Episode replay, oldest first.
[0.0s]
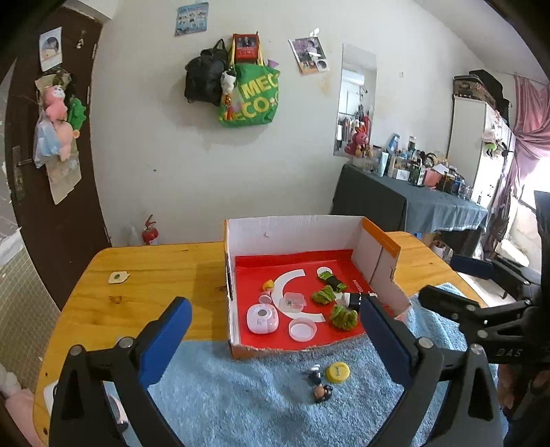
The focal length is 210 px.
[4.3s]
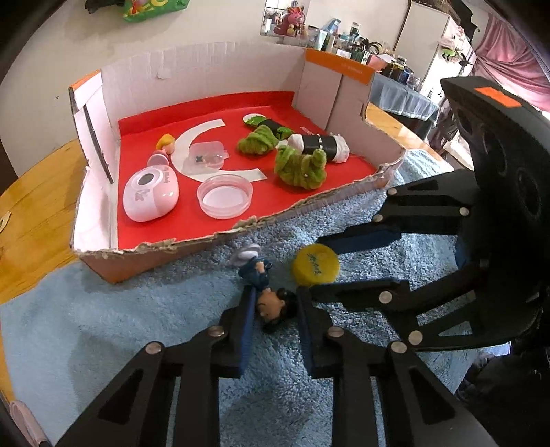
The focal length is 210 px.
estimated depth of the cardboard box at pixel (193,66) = 18.2 cm
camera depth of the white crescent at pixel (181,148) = 20.2 cm
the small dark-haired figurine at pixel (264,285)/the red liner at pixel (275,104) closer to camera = The small dark-haired figurine
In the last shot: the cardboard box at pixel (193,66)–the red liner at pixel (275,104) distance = 14.3 cm
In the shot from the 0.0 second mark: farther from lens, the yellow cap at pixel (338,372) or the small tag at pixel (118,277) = The small tag
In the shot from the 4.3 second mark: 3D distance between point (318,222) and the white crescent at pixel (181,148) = 16.8 cm
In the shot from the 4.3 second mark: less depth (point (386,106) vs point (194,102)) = Point (194,102)
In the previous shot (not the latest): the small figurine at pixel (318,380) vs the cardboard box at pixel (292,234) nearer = The small figurine
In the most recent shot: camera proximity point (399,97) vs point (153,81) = Point (153,81)
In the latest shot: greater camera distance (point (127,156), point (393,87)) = Point (393,87)
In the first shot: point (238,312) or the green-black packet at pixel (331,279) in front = Point (238,312)
